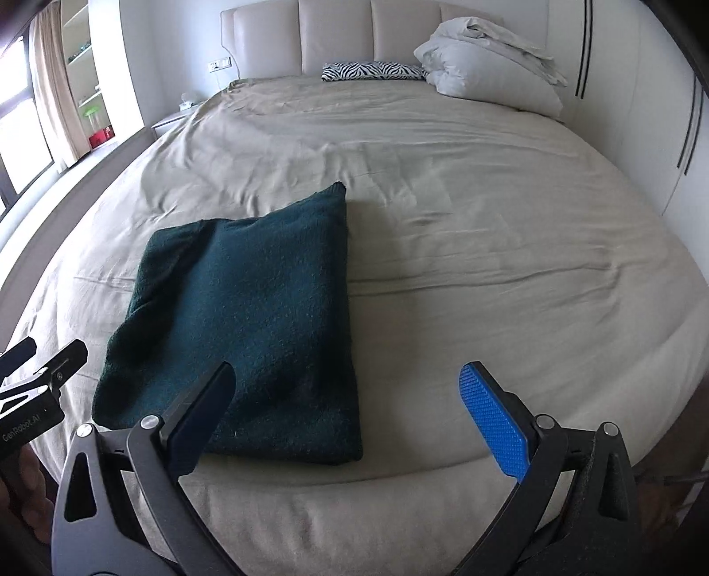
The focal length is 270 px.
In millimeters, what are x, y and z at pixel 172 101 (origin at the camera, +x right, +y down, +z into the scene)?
(-1486, -1561, 1473)

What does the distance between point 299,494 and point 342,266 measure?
23.0 cm

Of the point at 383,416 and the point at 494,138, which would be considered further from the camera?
the point at 494,138

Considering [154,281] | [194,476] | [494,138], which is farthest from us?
[494,138]

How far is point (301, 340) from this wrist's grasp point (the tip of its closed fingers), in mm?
102

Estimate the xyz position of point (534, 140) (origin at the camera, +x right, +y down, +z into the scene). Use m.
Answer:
(0.546, -0.454, 0.598)

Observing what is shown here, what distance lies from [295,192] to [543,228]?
438mm

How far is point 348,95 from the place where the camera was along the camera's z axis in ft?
2.778

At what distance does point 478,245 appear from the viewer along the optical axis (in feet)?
1.174

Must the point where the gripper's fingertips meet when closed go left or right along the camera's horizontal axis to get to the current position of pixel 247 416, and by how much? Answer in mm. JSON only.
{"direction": "left", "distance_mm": 84}

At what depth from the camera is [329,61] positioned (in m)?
1.192

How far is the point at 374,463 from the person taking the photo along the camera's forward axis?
0.660ft

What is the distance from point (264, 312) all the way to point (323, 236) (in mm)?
105

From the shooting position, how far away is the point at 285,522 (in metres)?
0.167

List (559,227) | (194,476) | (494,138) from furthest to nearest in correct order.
(494,138), (559,227), (194,476)

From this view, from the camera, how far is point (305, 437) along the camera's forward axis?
0.182m

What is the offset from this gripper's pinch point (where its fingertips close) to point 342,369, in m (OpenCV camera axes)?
(-0.010, 0.029, 0.095)

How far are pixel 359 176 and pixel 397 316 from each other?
0.299m

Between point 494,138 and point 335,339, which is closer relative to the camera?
point 335,339

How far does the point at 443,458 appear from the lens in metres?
0.200

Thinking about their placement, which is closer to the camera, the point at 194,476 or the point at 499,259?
the point at 194,476

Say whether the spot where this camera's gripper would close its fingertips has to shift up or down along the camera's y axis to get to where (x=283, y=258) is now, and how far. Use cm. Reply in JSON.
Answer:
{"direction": "up", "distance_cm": 7.1}

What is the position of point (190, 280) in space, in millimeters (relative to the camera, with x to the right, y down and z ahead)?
(-190, -13, 282)

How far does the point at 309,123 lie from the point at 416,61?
1.119 m

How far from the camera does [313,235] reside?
29.3 cm

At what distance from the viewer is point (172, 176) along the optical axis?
0.523 metres

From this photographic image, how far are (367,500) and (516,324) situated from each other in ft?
0.813
